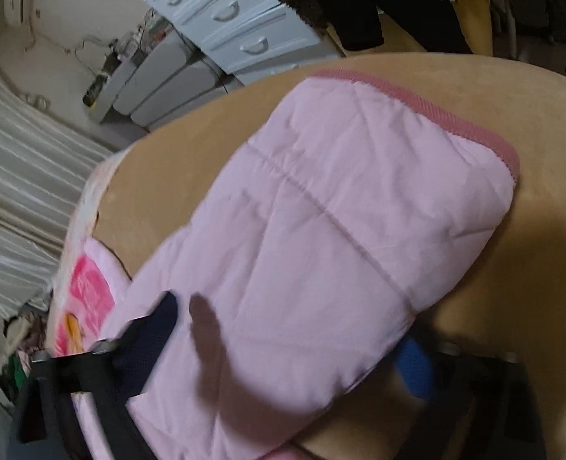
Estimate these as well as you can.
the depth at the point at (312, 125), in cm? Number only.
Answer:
12.7
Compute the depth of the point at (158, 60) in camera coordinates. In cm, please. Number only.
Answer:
94.8
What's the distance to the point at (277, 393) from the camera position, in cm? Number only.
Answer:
8.6
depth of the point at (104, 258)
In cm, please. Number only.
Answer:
31.9
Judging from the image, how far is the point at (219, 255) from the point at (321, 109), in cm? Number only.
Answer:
9.6
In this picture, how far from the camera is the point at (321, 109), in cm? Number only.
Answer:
12.7
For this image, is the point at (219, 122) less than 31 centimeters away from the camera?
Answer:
Yes
